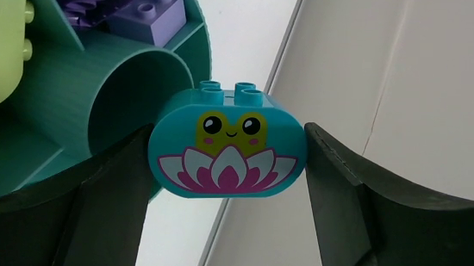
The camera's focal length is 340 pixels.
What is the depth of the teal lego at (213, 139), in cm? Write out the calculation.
True span ≈ 5.7 cm
Edge pixels: (150, 140), (304, 138)
Apparent span = √((304 - 150)² + (140 - 138)²) = 154 px
Depth = focal length × true span / apparent span = 340 × 5.7 / 154 = 12.6 cm
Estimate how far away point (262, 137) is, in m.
0.12
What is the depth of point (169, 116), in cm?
12.1
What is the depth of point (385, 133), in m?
0.50
